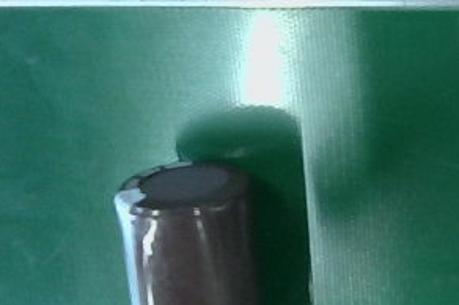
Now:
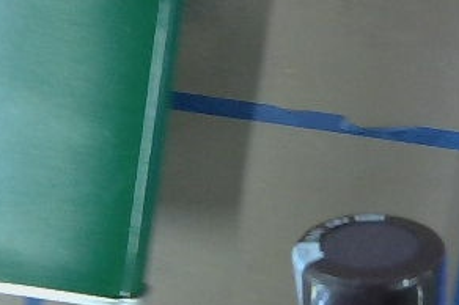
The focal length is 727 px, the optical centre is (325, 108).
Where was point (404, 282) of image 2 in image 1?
moved
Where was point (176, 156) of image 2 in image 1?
out of view
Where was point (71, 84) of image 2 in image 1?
out of view
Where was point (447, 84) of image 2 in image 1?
out of view
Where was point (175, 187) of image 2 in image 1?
out of view
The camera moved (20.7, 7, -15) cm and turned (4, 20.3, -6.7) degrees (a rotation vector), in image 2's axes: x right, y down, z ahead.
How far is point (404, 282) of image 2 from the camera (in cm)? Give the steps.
Match in image 1: it moved, so can't triangulate
Depth ≈ 13.8 cm
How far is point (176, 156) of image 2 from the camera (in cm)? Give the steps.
Match in image 1: out of view, so can't triangulate
Depth ≈ 39.2 cm
